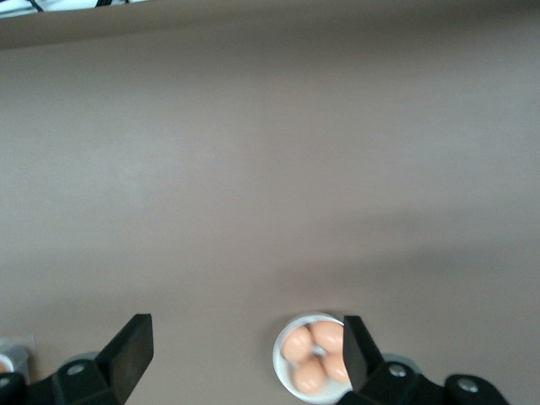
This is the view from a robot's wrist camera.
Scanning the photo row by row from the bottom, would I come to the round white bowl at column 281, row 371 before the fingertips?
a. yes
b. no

a

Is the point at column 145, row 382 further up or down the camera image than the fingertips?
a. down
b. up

a

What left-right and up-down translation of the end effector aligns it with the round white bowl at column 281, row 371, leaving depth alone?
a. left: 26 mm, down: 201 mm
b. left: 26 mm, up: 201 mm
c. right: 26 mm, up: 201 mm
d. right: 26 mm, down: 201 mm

d

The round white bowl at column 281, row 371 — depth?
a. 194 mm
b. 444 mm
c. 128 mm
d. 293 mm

b

